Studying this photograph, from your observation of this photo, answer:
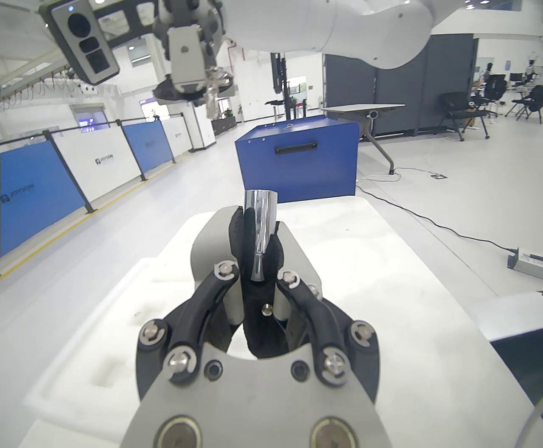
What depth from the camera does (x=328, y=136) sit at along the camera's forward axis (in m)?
0.656

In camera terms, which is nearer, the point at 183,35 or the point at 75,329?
the point at 183,35

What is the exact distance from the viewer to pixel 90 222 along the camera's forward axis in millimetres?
2647

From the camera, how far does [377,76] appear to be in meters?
3.303

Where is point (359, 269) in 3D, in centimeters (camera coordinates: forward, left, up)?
(37.9, -18.8, -7.9)

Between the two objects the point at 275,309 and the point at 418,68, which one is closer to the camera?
the point at 275,309

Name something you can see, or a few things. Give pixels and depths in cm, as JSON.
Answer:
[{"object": "white barrier panel", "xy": [105, 163], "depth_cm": 339.2}, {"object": "blue panel", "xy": [38, 203], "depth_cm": 242.0}]

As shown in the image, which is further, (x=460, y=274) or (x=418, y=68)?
(x=418, y=68)

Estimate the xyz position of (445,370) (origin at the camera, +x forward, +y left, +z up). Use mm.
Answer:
(214, -215, -165)

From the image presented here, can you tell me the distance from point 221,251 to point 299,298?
3.9 centimetres

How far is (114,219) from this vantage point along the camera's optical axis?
8.505 ft

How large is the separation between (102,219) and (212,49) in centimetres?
331.6

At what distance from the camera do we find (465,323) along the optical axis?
25.5cm

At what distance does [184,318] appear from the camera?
0.218ft

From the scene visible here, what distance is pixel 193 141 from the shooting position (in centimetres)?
583.9

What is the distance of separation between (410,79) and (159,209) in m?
4.520

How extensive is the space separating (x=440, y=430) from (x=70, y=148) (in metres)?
4.207

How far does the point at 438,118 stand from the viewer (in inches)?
136.45
